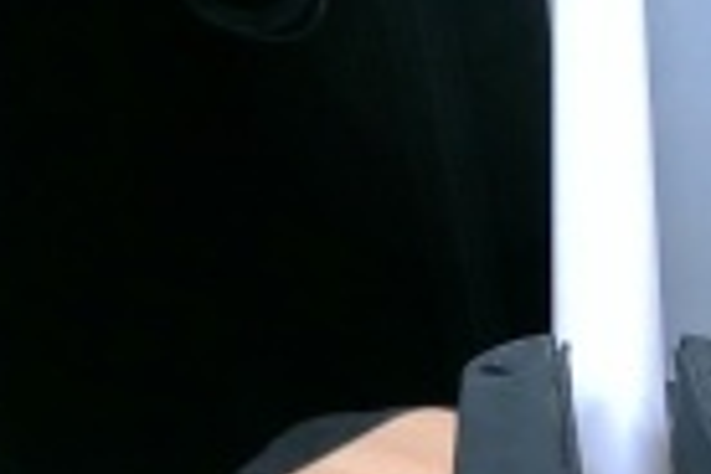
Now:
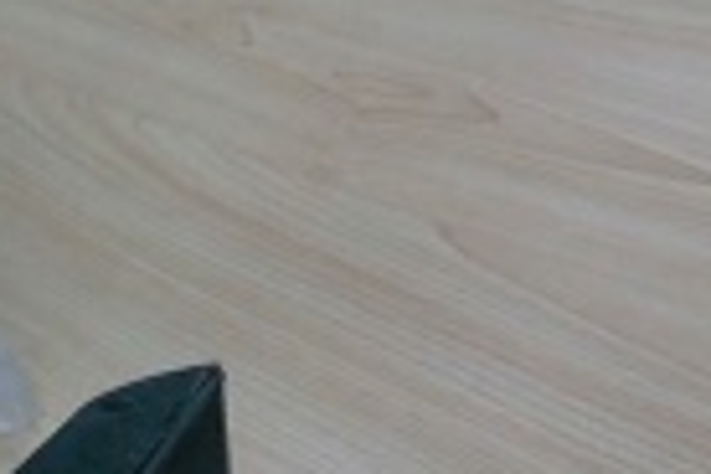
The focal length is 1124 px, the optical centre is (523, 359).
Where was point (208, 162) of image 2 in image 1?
out of view
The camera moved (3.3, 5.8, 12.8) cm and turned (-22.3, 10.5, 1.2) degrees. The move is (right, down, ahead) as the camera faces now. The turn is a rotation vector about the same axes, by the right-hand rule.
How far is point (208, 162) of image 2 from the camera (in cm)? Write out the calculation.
Match in image 1: out of view, so can't triangulate
Depth by eye ≈ 32.5 cm
